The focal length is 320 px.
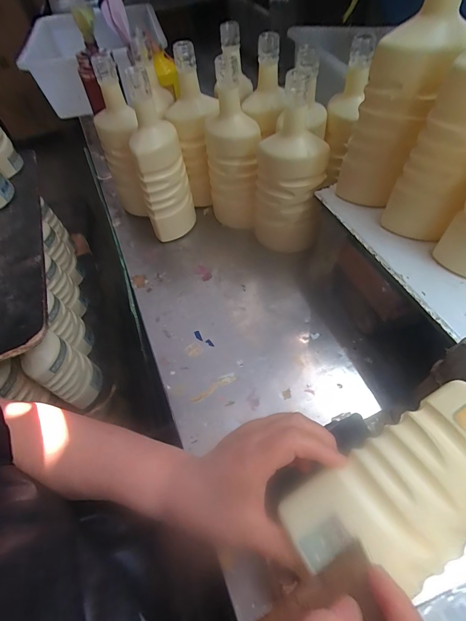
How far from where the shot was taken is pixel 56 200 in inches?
55.73

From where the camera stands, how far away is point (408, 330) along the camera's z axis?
18.50 inches

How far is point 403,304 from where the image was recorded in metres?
0.361

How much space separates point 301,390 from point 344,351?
8.6 cm

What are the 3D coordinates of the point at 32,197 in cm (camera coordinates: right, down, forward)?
(-40.6, -23.0, 64.4)

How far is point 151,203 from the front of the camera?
20.35 inches

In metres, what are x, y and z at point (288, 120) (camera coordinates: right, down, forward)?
(0.074, -0.255, 0.426)

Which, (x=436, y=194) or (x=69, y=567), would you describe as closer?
(x=69, y=567)

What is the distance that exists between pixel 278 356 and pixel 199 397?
0.121m

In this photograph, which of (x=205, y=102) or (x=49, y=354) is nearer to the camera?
(x=205, y=102)

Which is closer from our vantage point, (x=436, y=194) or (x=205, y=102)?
(x=436, y=194)

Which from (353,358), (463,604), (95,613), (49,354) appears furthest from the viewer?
(49,354)

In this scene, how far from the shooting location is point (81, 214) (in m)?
1.468

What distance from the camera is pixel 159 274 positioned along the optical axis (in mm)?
542

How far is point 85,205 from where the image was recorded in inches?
58.17

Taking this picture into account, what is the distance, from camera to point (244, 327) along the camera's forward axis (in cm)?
47.7

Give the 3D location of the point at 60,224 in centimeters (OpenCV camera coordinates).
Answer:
(-46.3, -23.1, 85.1)

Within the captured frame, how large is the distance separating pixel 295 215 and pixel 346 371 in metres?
0.249

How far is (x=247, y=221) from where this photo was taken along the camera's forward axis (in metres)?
0.575

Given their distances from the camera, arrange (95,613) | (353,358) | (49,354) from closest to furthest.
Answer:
(95,613), (353,358), (49,354)

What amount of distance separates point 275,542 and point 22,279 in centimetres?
53.3

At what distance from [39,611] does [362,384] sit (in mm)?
369

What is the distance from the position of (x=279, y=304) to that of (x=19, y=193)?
56.8 cm
